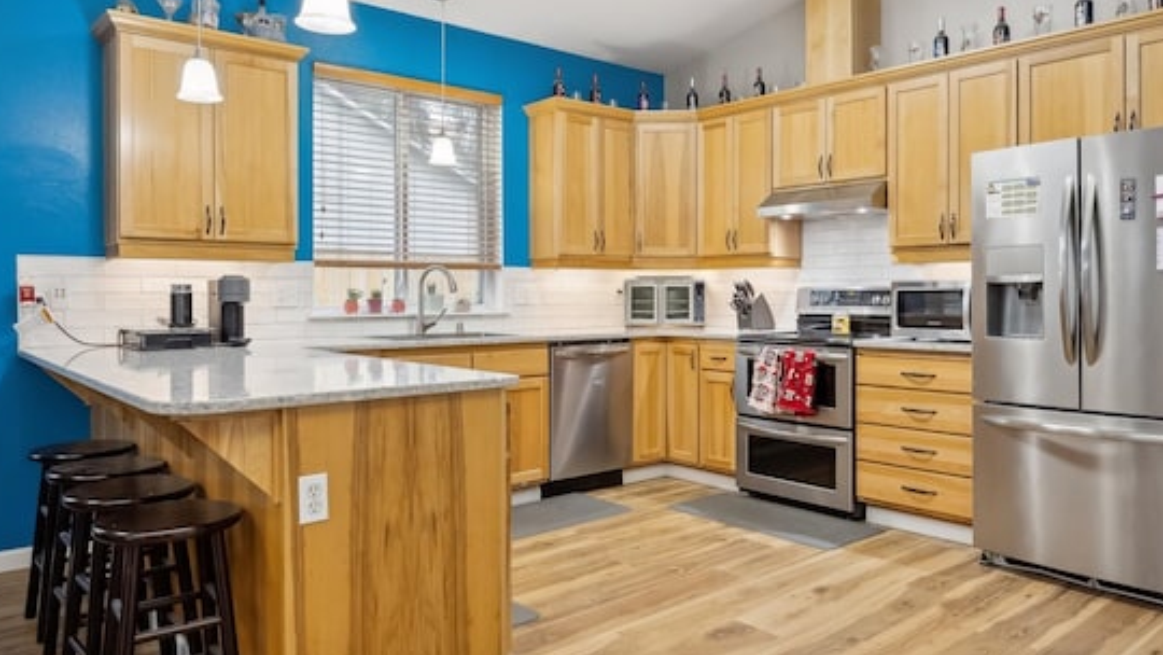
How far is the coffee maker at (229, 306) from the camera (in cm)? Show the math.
Edge pixels: (229, 274), (229, 346)
True span ≈ 32.5 cm
Span in pixels = 346 - 274 = 72 px
Focal length ≈ 840 px
Depth = focal length * true span / span in pixels = 840 * 32.5 / 72 = 379.2 cm
